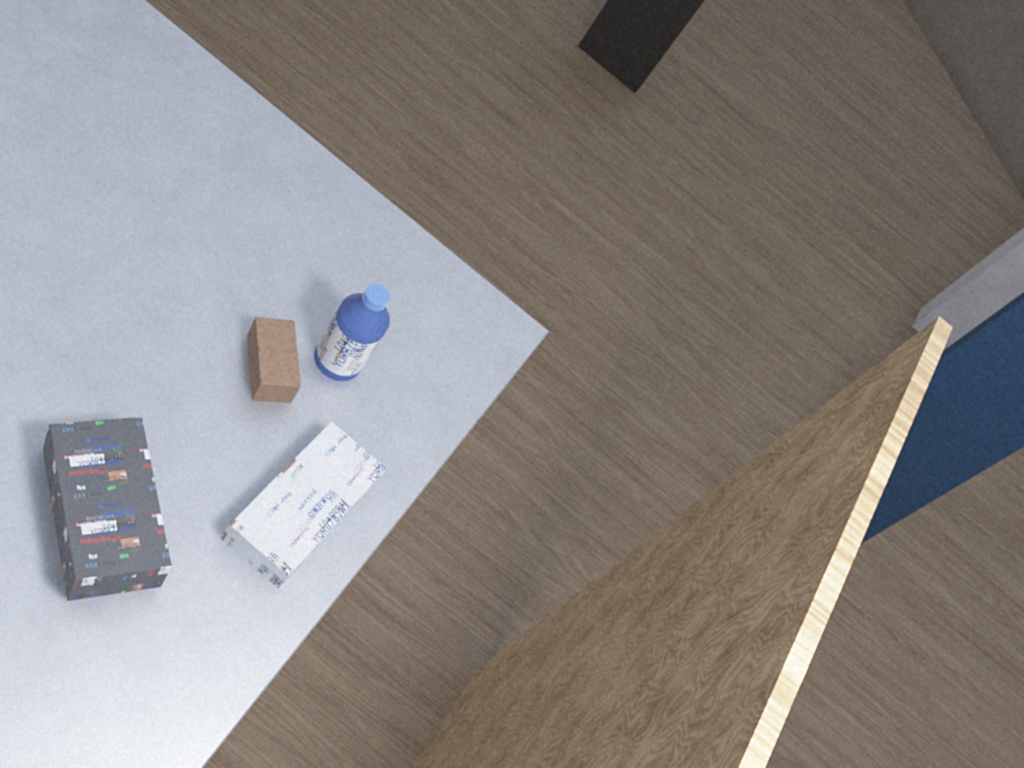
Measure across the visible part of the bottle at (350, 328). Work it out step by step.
Actual span ≈ 6.2 cm
Endpoints: (332, 318), (377, 344)
Span in pixels = √((377 − 332)² + (344 − 318)²) = 52 px
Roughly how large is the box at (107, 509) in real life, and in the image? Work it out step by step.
Actual span ≈ 18.4 cm
Endpoints: (93, 421), (120, 592)
Span in pixels = √((120 − 93)² + (592 − 421)²) = 173 px
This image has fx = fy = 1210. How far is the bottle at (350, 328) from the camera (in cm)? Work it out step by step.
Distance = focal length × actual span / span in pixels = 1210 × 6.2 / 52 = 144.3 cm
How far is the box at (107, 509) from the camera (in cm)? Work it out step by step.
Distance = focal length × actual span / span in pixels = 1210 × 18.4 / 173 = 128.7 cm
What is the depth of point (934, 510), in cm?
323.4
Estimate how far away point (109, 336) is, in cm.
141.1
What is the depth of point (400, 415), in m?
1.529
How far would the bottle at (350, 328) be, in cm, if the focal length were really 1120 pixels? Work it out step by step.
Distance = focal length × actual span / span in pixels = 1120 × 6.2 / 52 = 133.5 cm
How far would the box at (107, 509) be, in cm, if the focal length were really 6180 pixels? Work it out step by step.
Distance = focal length × actual span / span in pixels = 6180 × 18.4 / 173 = 657.3 cm
